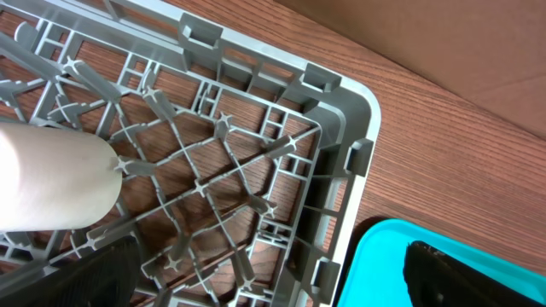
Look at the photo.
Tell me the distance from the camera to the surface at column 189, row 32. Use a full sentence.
The surface at column 189, row 32 sits 207 mm from the camera.
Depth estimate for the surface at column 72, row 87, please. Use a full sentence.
The distance from the camera to the surface at column 72, row 87 comes out to 254 mm.
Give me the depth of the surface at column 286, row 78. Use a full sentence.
Looking through the camera, the surface at column 286, row 78 is about 233 mm away.
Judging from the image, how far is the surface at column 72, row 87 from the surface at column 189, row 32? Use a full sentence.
From the surface at column 72, row 87 to the surface at column 189, row 32 it is 136 mm.
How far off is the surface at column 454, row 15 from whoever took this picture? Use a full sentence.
Measured from the camera, the surface at column 454, row 15 is 249 mm away.
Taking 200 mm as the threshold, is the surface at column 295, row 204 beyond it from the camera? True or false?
True.
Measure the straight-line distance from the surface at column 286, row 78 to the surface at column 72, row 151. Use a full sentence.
The straight-line distance between the surface at column 286, row 78 and the surface at column 72, row 151 is 162 mm.
